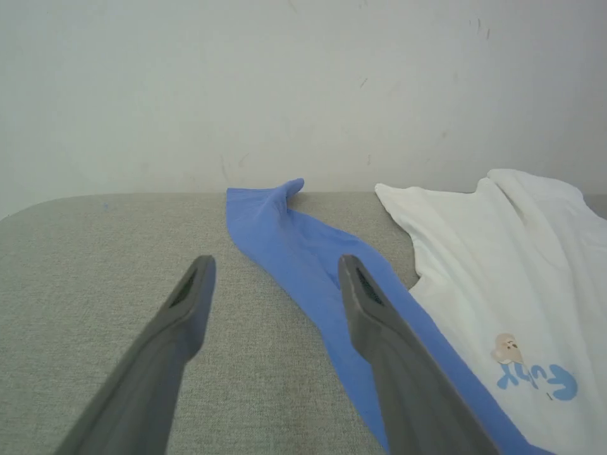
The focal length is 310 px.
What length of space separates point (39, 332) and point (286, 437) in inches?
7.60

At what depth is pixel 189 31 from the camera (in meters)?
0.44

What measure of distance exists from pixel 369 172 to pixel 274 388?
1.555 ft

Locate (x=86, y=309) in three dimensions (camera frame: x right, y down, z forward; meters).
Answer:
(-0.168, 0.064, 0.233)

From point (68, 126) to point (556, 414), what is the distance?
2.282 feet

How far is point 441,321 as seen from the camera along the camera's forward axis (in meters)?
0.23

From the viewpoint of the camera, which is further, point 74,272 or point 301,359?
point 74,272

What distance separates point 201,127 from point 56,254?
311 mm

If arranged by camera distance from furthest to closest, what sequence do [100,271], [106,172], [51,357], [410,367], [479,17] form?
1. [106,172]
2. [479,17]
3. [100,271]
4. [51,357]
5. [410,367]

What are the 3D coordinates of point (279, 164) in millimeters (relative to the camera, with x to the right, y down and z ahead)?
(-44, -115, 573)

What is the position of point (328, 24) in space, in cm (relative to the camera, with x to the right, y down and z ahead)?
(3.7, -30.0, 45.2)

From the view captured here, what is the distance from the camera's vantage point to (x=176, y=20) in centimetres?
43.5

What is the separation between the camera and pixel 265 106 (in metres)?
0.51

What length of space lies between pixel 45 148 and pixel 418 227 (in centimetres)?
63.1

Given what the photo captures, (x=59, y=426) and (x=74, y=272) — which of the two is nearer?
(x=59, y=426)

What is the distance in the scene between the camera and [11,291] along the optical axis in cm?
25.3

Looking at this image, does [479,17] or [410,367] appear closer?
[410,367]

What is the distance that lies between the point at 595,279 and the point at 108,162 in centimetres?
68.7

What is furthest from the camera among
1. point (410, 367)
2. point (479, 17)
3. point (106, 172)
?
point (106, 172)

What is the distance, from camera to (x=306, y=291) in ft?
0.75

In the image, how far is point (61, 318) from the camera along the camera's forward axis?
22.6 centimetres

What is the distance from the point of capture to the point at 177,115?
1.681 feet

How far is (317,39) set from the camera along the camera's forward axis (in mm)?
462
